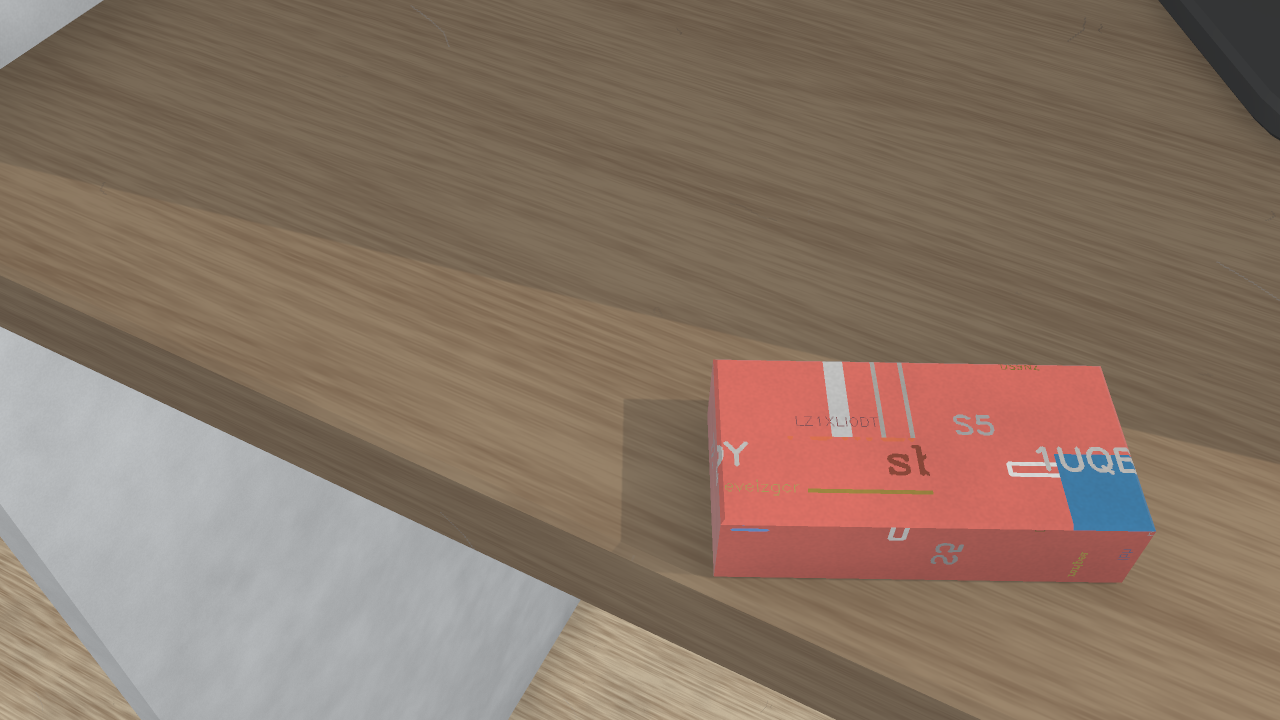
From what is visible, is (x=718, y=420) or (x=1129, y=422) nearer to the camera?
(x=718, y=420)

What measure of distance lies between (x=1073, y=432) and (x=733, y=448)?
0.067 m

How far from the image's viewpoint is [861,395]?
0.748 feet

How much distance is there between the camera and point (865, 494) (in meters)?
0.213

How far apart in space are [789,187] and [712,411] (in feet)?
0.296

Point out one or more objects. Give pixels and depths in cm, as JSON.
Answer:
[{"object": "box", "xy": [920, 472], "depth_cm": 21.6}]

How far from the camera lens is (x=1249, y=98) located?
0.321 meters

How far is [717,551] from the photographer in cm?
21.6

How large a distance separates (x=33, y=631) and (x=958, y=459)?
111.5 centimetres

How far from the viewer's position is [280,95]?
1.056 feet

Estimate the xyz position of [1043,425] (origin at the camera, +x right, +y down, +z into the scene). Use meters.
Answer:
(0.079, 0.013, 0.224)

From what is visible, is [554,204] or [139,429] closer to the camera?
[554,204]

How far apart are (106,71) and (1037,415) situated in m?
0.271

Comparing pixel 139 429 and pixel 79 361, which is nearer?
pixel 79 361

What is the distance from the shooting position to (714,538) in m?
0.223

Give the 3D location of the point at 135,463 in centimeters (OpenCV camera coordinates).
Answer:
(-19.7, 4.0, 44.4)

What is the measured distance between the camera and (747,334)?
266 millimetres

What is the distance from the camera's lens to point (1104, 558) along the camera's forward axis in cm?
21.7
